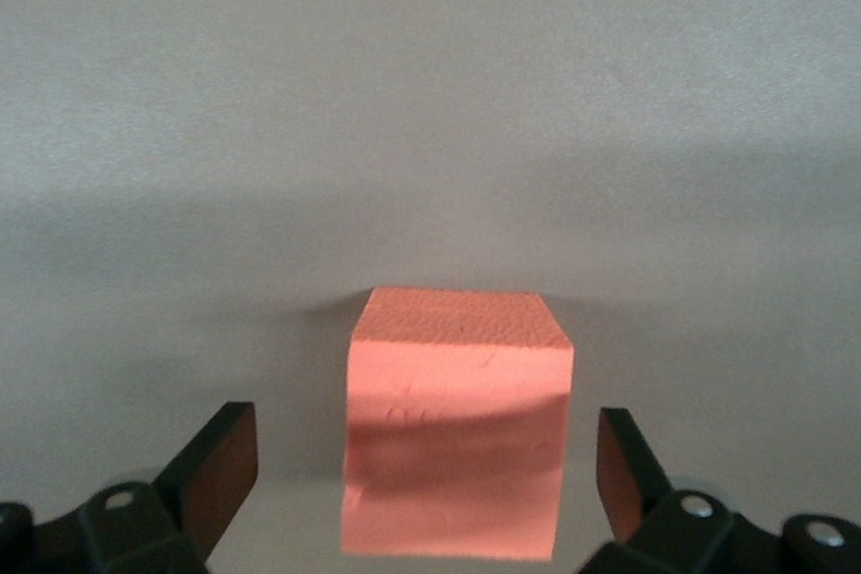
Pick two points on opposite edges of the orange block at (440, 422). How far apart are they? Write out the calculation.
Real span ≈ 5.7 cm
Endpoints: (347, 419), (564, 427)
Span in pixels = √((564 − 347)² + (427 − 419)²) = 217 px
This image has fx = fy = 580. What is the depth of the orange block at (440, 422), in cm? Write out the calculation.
Depth = focal length × real span ÷ span in pixels = 580 × 5.7 ÷ 217 = 15.2 cm
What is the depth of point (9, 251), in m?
0.204
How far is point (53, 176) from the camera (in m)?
0.202
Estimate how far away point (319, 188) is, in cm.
20.4
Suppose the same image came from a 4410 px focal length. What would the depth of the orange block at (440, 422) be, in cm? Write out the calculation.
Depth = focal length × real span ÷ span in pixels = 4410 × 5.7 ÷ 217 = 115.8 cm
